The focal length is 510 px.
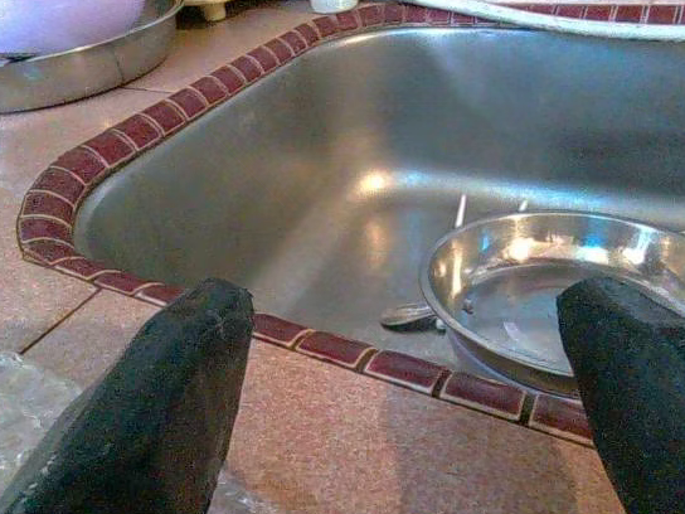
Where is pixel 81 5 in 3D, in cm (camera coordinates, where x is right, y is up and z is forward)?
(-15.2, 14.6, 30.2)

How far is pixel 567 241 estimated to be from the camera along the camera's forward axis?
0.287 meters

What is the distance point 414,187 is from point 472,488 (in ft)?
1.162

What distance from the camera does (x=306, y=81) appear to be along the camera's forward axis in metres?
0.378

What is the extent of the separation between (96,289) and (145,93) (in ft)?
0.603

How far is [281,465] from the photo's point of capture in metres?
0.105

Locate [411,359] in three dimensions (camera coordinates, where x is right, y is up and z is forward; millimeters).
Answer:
(17, -26, 126)

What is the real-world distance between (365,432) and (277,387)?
25mm

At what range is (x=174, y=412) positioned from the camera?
6.4 centimetres

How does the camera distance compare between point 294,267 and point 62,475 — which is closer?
point 62,475

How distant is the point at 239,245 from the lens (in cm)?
34.1

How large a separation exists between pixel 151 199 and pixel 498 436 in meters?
0.227

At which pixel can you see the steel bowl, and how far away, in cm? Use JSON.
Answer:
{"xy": [530, 296], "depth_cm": 28.1}

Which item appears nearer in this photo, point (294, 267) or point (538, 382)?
point (538, 382)

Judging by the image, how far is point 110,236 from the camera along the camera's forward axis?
242mm

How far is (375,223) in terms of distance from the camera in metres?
0.415

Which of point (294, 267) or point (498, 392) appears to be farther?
point (294, 267)

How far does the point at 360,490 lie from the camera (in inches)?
3.87
